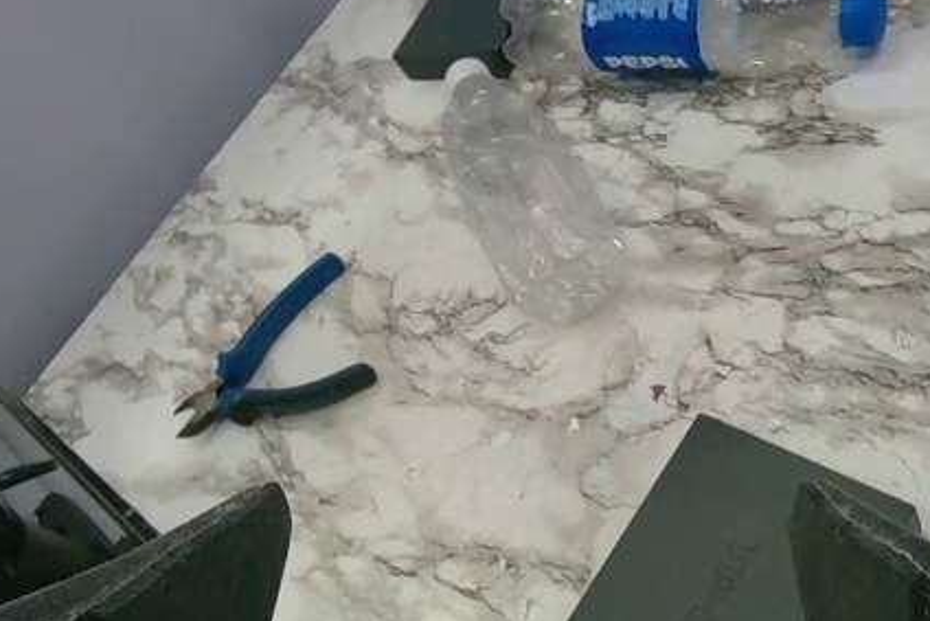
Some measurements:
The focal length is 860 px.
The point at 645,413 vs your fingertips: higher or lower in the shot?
higher

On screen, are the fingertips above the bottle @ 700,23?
no

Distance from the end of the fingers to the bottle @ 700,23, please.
approx. 0.401 m

